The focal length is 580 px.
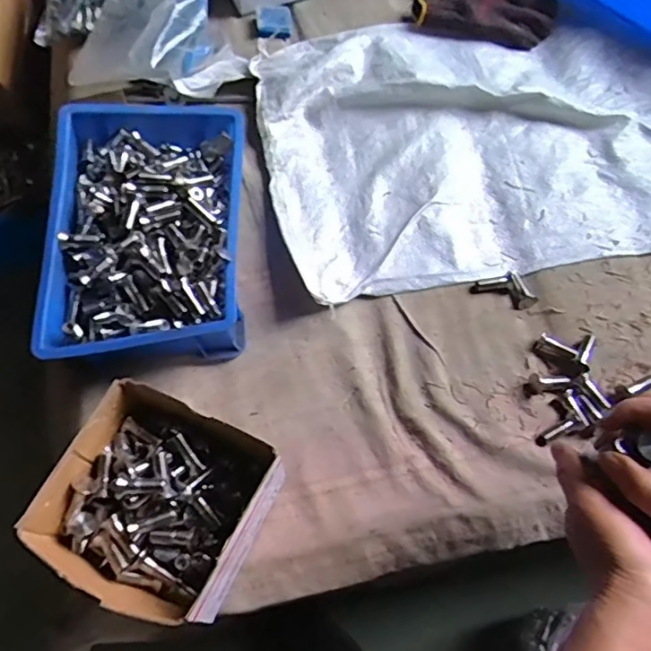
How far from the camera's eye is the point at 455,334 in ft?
1.817

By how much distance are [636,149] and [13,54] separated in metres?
0.828

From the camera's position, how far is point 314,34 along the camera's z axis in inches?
29.83

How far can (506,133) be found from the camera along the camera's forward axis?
65.9cm

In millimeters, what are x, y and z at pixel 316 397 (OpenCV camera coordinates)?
(-9, 67, 539)

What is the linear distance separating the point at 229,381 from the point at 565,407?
304 mm

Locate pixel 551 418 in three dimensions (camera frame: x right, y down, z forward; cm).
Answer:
(20.1, 8.2, 51.8)

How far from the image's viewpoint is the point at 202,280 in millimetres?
518

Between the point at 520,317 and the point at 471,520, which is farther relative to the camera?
the point at 520,317

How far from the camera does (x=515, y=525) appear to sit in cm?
48.4

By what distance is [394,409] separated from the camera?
0.532 meters

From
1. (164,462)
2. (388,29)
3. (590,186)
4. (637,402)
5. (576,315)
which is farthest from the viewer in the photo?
(388,29)

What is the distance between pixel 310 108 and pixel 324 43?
0.101 meters

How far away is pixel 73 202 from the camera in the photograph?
550 millimetres

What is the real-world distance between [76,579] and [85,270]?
258mm

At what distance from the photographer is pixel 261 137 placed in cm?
65.7

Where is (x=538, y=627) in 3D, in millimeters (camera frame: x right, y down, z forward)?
(236, 335, 648)

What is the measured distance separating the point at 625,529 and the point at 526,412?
19.4 centimetres

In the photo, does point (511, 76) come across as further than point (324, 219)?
Yes

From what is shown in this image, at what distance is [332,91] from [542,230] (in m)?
0.288

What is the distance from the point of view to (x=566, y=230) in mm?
599

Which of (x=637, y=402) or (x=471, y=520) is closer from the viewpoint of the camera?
(x=637, y=402)

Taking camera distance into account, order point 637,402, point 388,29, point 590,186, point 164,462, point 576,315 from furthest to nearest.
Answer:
point 388,29, point 590,186, point 576,315, point 164,462, point 637,402
